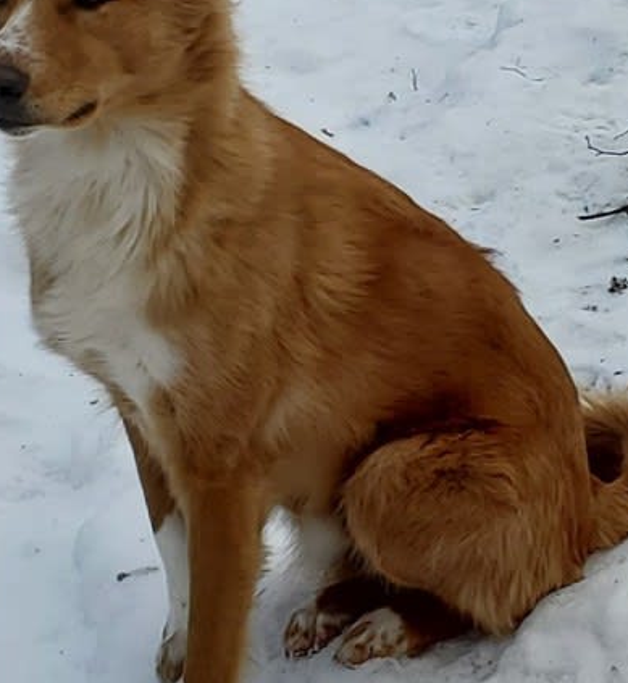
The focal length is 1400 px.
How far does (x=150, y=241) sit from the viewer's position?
253 cm

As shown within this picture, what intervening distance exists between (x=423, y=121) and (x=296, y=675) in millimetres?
2558

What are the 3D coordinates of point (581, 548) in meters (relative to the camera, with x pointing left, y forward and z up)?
(-0.55, 2.86, -0.42)

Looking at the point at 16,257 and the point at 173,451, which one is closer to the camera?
the point at 173,451

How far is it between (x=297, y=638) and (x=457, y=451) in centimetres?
56

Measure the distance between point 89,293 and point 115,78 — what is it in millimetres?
390

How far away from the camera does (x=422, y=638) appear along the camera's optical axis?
279cm

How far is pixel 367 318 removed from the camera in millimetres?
2754

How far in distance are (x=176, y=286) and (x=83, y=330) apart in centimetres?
21

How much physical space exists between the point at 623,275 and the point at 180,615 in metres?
1.70

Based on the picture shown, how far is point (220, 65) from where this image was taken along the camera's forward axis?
2.65 meters

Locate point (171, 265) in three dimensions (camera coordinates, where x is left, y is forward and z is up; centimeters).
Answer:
(25, 251, 14)

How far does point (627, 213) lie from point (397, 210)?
4.98ft

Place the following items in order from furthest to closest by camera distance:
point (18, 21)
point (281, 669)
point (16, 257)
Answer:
1. point (16, 257)
2. point (281, 669)
3. point (18, 21)

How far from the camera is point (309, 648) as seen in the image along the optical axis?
115 inches

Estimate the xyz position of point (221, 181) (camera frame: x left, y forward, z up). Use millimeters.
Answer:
(170, 2583, 294)

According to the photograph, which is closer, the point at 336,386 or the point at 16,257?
the point at 336,386

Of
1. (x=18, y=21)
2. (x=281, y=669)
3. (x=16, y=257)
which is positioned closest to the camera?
(x=18, y=21)

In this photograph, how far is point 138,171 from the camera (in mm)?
2569

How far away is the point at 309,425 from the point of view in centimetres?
270

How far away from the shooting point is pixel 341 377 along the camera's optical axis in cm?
272

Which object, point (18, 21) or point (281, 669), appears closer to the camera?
point (18, 21)

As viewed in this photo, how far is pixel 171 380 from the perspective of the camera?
8.19 ft
